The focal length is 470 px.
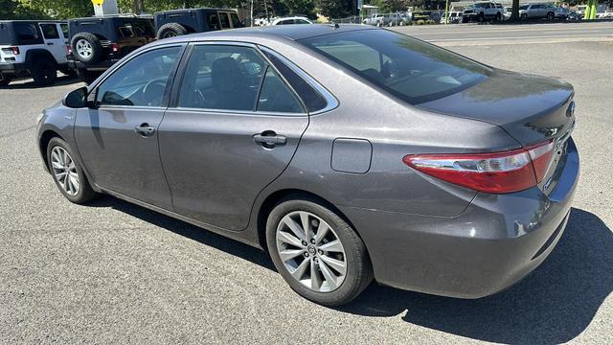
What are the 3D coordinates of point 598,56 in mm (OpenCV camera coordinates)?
(8261, -3296, 13219)

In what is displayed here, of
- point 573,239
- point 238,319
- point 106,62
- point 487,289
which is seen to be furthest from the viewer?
point 106,62

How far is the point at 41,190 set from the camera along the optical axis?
520 centimetres

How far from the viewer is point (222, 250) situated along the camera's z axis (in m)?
3.71

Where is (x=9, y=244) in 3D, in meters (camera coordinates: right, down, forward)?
(-2.51, 0.61, 3.94)

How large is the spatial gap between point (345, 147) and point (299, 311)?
43.4 inches

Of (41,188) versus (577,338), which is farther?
(41,188)

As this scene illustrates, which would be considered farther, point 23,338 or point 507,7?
point 507,7

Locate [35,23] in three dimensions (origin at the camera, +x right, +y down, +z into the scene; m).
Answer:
(-8.25, -4.54, 14.23)

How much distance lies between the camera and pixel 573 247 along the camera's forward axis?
338 centimetres

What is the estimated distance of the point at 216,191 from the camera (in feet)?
10.5

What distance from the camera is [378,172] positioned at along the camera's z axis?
7.86ft

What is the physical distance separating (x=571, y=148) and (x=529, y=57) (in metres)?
12.3

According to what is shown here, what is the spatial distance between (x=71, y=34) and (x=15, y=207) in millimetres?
11306

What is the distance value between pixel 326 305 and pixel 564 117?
1.79 m

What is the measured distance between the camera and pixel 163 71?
3607mm

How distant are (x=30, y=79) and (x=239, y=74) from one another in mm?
17271

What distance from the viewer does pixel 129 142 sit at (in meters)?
3.65

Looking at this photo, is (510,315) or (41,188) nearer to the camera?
(510,315)

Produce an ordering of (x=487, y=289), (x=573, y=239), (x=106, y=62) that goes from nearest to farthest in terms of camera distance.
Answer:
(x=487, y=289), (x=573, y=239), (x=106, y=62)

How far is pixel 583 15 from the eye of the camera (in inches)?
1967

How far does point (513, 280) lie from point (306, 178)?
1.20 meters

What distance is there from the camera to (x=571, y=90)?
9.77 ft
